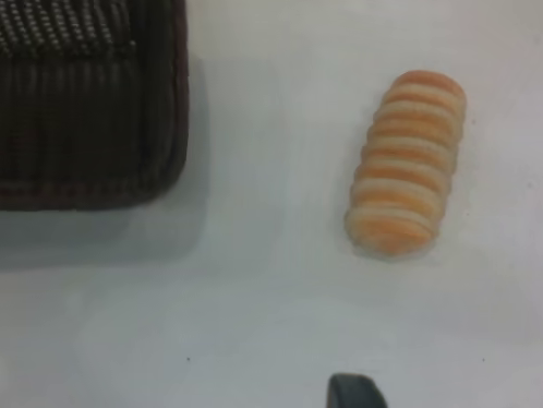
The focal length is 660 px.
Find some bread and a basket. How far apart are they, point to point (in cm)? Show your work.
Bread: at (406, 160), depth ≈ 45.5 cm
Basket: at (13, 119), depth ≈ 53.7 cm
Gap across the image ≈ 29.3 cm
Depth gap = 53.7 − 45.5 = 8.2 cm
Distance = √(gap across the image² + depth gap²) = √(29.3² + 8.2²) = 30.4 cm
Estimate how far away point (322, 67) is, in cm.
54.5
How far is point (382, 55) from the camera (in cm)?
54.3
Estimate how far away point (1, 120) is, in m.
0.537
